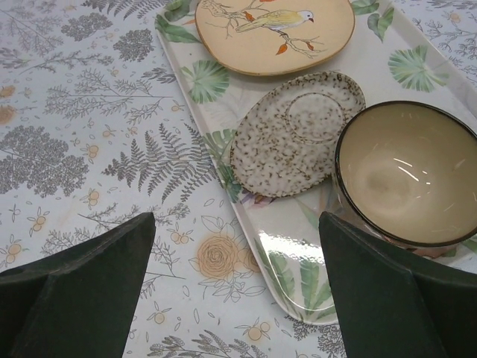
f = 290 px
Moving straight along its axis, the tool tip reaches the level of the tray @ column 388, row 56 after 280 mm.
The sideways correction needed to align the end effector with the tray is 191 mm to the right.
